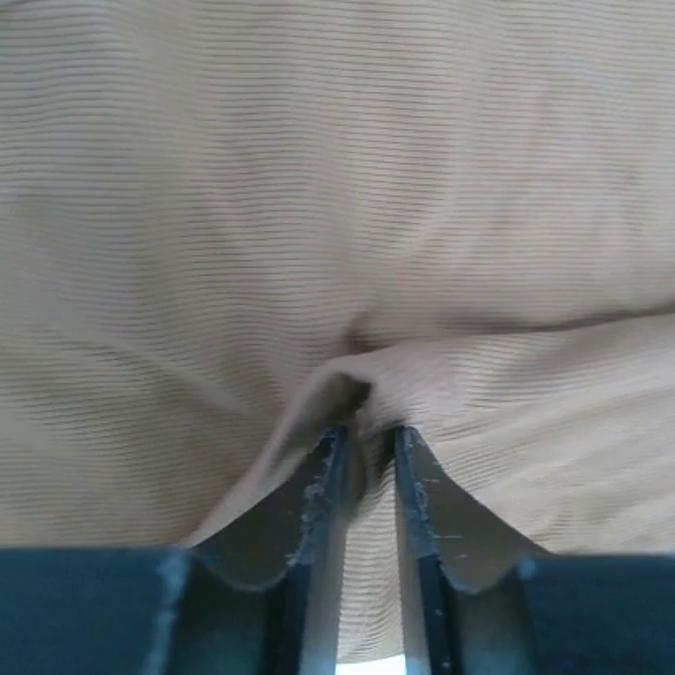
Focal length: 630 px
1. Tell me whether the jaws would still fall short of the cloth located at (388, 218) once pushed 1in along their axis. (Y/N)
Y
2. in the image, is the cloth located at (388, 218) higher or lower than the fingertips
In the image, the cloth located at (388, 218) appears higher than the fingertips.
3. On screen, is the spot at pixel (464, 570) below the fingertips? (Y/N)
Y.
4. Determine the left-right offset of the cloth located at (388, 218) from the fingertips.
0.2in right, roughly.
